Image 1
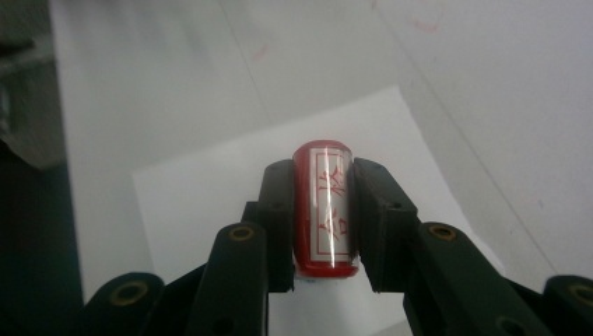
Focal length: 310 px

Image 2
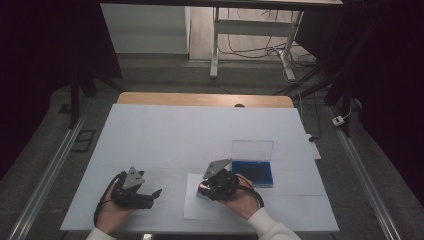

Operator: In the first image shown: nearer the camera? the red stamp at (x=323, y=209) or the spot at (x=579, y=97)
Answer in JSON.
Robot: {"answer": "red stamp at (x=323, y=209)"}
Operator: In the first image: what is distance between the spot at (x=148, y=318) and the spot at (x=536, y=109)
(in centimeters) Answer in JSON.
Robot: {"answer_cm": 20.1}
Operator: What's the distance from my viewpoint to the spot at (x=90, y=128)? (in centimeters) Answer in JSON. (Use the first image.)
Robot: {"answer_cm": 16.5}
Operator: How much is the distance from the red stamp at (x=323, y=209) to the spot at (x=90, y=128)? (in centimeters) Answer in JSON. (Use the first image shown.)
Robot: {"answer_cm": 14.7}
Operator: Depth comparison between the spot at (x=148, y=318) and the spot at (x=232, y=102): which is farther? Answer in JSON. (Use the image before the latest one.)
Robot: {"answer": "spot at (x=232, y=102)"}
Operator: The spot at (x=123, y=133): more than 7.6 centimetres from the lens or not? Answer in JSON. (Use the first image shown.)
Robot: {"answer": true}
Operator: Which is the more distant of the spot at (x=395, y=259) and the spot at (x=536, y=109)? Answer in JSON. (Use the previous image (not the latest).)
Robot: {"answer": "spot at (x=536, y=109)"}
